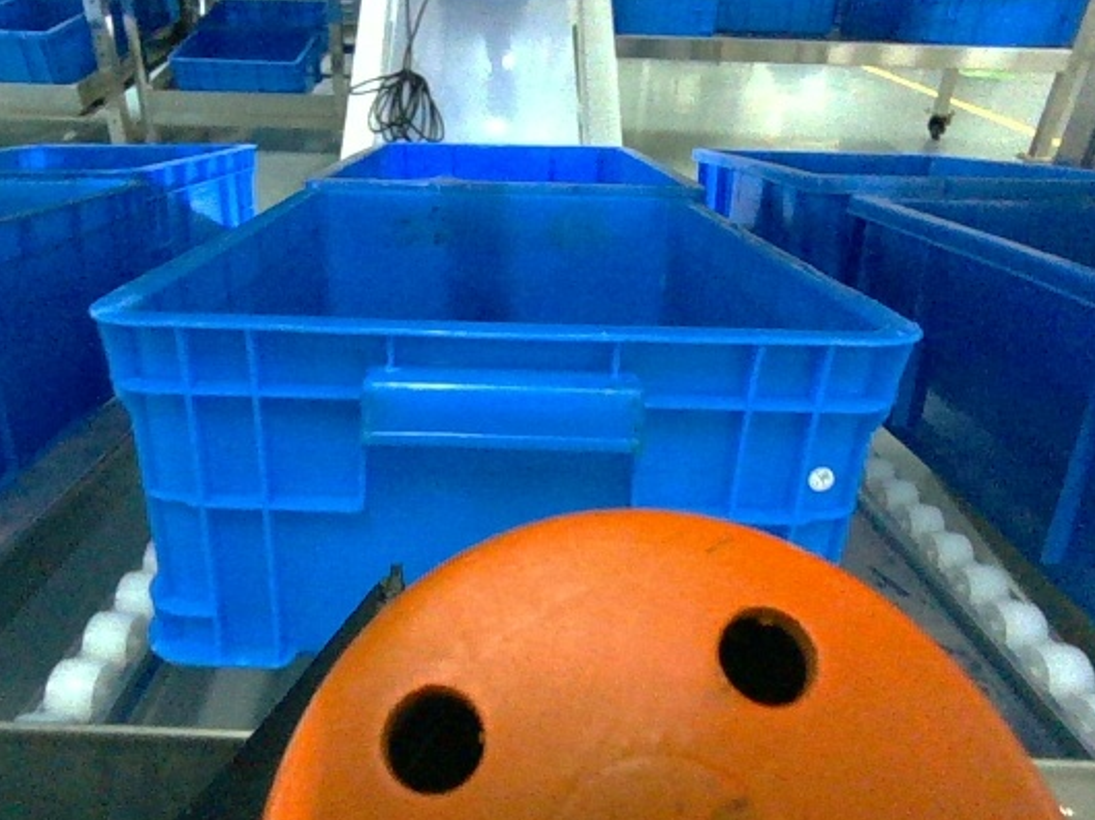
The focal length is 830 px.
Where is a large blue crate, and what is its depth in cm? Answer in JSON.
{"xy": [389, 372], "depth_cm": 30.7}
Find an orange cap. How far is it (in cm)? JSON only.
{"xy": [618, 703], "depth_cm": 6.9}
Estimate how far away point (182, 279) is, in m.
0.38
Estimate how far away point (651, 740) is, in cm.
6.7
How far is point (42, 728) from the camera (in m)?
0.31
